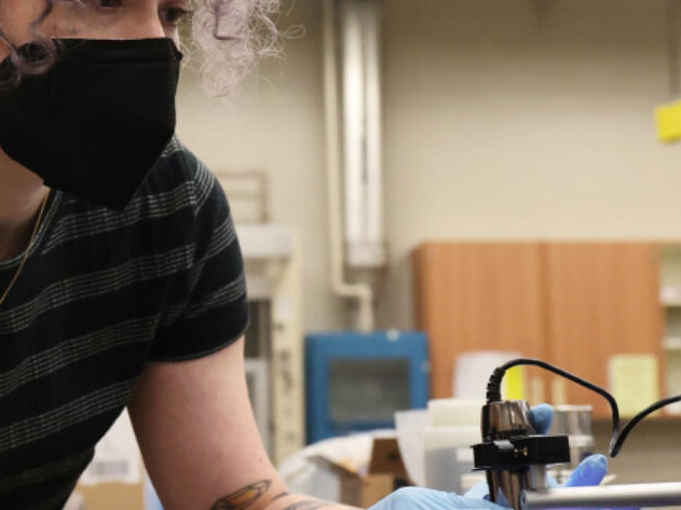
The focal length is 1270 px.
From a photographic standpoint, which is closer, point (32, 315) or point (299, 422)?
point (32, 315)

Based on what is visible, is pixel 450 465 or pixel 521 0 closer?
pixel 450 465

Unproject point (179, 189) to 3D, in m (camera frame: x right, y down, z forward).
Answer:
(-0.16, -0.07, 1.29)

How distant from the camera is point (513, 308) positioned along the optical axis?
5.72 m

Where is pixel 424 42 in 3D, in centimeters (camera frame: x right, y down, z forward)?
(42, -107, 639)

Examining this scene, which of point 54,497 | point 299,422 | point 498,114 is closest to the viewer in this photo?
point 54,497

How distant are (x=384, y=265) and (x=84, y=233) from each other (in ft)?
16.2

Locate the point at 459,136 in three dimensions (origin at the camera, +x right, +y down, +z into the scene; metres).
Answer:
(0.59, -0.60, 6.39)

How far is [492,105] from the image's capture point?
643 centimetres

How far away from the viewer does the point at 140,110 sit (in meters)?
1.11

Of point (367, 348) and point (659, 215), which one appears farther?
point (659, 215)

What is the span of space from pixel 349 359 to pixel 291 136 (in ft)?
4.32

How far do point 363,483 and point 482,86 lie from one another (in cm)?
476

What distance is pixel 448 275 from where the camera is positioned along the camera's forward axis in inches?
224

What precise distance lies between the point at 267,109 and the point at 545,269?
1566mm

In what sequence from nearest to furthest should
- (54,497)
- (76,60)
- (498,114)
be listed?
(76,60)
(54,497)
(498,114)

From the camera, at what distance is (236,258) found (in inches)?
53.7

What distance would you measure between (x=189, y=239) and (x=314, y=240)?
4.96m

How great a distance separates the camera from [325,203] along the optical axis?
626 centimetres

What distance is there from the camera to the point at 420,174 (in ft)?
20.8

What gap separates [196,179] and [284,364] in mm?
4091

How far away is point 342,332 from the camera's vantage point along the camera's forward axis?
18.5 feet

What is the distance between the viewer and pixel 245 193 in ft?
20.2
